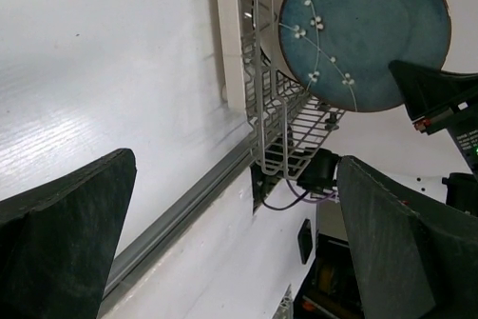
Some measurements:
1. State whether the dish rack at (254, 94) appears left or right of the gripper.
I'd say right.
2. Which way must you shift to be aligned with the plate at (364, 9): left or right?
Right, no doubt.
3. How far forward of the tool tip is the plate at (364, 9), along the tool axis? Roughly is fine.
Estimated 316 millimetres.
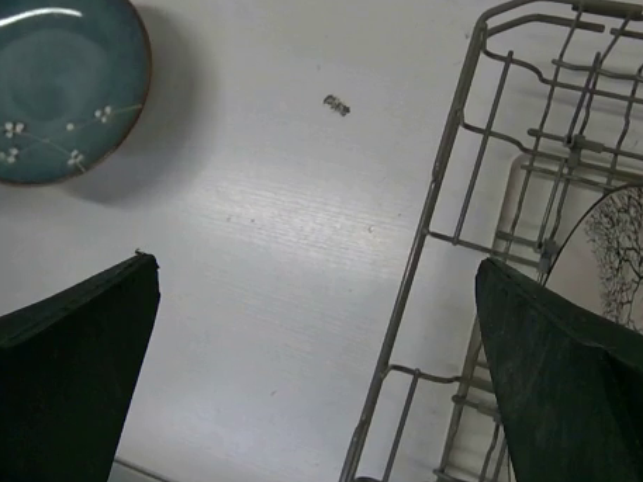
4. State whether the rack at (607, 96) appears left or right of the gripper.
I'd say right.
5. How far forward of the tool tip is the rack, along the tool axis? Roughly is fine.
Estimated 252 millimetres.
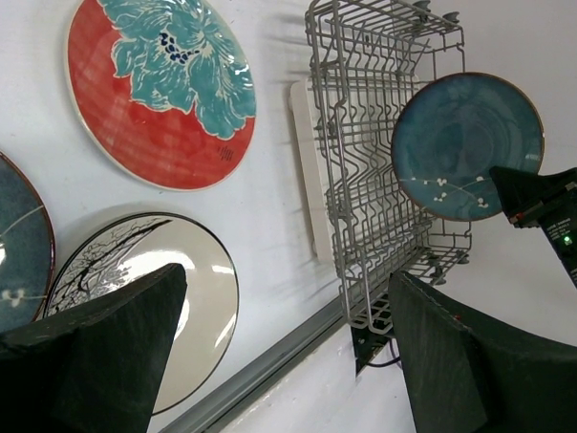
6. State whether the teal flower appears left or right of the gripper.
I'd say left.
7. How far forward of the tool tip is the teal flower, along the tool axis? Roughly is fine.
Estimated 327 millimetres.
